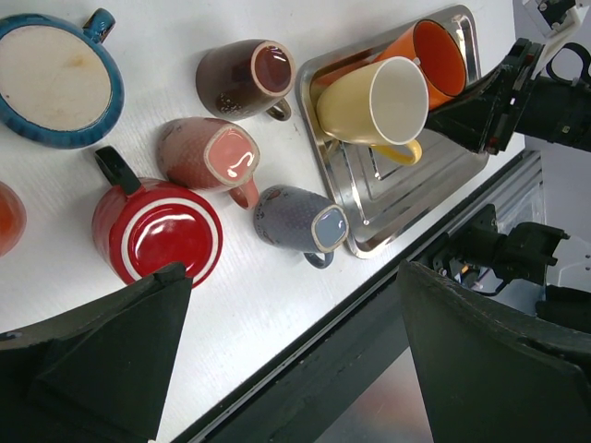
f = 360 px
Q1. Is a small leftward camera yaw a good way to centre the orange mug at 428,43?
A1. no

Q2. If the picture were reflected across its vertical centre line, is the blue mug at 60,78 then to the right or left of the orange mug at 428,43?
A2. right

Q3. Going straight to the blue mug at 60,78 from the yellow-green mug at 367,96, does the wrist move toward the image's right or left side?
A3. left

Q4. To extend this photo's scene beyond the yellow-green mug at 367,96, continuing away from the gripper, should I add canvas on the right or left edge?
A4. right

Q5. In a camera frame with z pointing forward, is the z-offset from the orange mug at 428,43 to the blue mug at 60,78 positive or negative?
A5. negative

